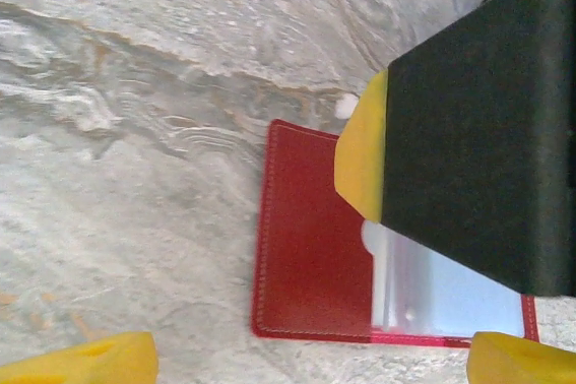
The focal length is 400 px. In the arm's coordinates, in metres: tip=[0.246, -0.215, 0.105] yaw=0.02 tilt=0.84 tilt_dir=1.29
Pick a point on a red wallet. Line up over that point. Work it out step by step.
Red wallet: at (312, 255)
Spot straight below the gripper: (247, 351)
Gap right in the picture ≈ 0.027 m
Gap up in the picture ≈ 0.042 m
Picture right, in the arm's axes = (cos(yaw), sin(yaw)) = (cos(0.02), sin(0.02)) = (1.000, 0.020)
Picture up, in the arm's axes = (-sin(yaw), cos(yaw)) = (-0.020, 1.000)
Move = gap right * picture right + gap up * picture up = 0.027 * (1.000, 0.020) + 0.042 * (-0.020, 1.000) = (0.026, 0.043) m
Target = tip + move = (0.246, -0.215) + (0.026, 0.043) = (0.272, -0.172) m
Distance to move = sqrt(0.026^2 + 0.043^2) = 0.050 m
Lined up already (within 0.02 m)? 0.050 >= 0.02, so no
